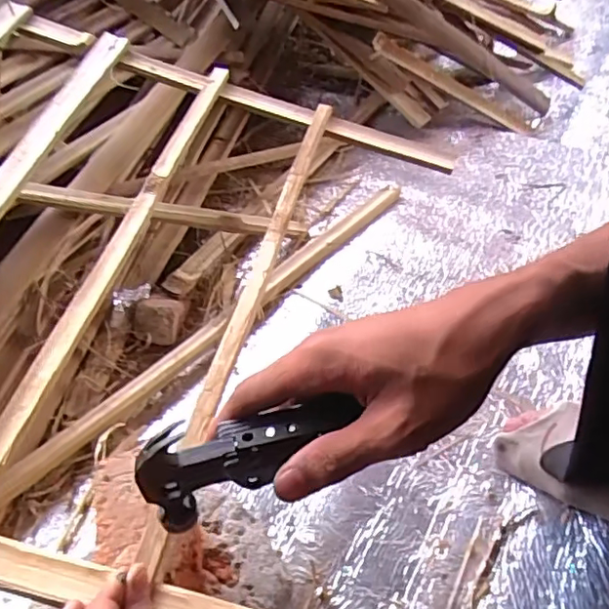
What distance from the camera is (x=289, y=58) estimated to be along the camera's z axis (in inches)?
36.44

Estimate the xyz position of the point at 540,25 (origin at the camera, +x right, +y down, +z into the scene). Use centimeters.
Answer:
(35.8, -42.3, 88.4)

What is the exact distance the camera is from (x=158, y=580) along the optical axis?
0.342m

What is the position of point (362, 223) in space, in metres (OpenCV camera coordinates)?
(0.068, -0.095, 0.686)

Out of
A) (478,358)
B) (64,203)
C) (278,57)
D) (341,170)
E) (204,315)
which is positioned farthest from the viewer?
(278,57)

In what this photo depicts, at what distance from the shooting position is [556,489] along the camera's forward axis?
1.603ft

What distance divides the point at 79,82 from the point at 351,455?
490 millimetres

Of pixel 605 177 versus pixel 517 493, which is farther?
pixel 605 177

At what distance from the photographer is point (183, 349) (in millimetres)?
591

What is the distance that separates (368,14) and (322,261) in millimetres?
350

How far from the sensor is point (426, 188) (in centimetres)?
72.3

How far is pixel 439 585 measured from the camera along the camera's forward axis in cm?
47.1

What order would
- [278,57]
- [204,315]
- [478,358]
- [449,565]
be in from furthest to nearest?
1. [278,57]
2. [204,315]
3. [449,565]
4. [478,358]

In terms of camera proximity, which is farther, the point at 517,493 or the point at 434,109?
the point at 434,109

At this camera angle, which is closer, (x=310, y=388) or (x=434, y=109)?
(x=310, y=388)

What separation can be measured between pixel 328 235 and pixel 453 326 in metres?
0.418

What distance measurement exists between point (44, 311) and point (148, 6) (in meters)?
0.462

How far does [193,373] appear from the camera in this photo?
604 mm

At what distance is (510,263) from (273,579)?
0.425 meters

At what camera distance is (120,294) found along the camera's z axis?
2.009 ft

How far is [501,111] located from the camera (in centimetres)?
81.3

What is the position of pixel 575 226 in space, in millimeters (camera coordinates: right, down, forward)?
(314, -90, 674)

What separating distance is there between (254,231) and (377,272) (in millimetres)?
147
